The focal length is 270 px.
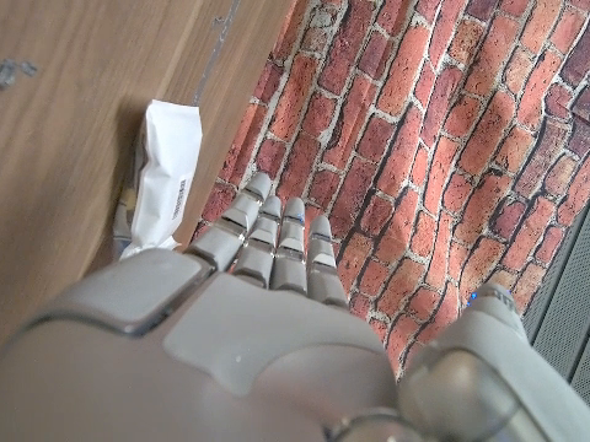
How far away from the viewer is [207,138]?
447 millimetres

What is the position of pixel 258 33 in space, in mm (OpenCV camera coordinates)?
(-60, -297, 485)

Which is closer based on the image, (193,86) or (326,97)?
(193,86)

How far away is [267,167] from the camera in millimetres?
656

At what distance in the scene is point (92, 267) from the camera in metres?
0.279

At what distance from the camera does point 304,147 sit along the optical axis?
63.4 cm

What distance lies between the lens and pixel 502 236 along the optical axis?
2.132 feet

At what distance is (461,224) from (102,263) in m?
0.735

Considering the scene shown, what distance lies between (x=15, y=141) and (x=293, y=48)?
1.900 feet

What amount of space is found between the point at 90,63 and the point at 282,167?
48.1cm

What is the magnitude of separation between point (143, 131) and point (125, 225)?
8.9cm

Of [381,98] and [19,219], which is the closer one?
[19,219]

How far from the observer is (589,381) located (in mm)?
975

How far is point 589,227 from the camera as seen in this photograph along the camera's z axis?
1193mm

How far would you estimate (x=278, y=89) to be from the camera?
0.634m

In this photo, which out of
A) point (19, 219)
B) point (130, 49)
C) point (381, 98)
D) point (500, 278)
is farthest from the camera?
point (500, 278)

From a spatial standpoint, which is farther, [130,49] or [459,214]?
[459,214]

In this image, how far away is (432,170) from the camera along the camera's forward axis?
0.651 m

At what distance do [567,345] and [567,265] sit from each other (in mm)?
348

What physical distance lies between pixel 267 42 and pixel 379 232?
0.444 m

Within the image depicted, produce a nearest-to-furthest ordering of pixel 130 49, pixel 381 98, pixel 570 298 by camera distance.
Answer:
pixel 130 49
pixel 381 98
pixel 570 298

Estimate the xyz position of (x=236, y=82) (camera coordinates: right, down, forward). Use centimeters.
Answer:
(-9.5, -21.3, 47.3)

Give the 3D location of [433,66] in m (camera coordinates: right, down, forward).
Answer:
(0.318, -0.326, 0.615)
